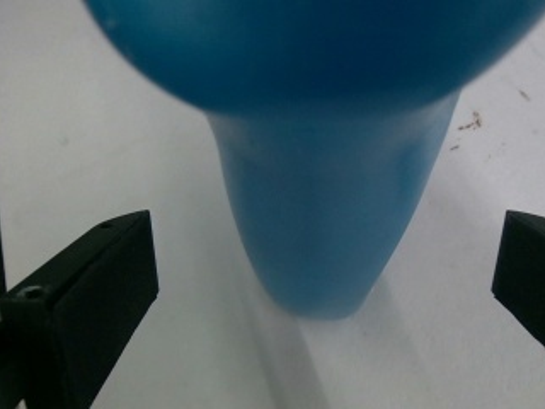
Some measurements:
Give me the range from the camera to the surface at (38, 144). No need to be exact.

About 21 centimetres.

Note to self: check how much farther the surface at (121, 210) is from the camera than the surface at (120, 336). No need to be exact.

About 11 centimetres.

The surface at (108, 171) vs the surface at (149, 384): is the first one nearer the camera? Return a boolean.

False

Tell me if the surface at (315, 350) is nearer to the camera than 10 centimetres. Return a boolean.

False

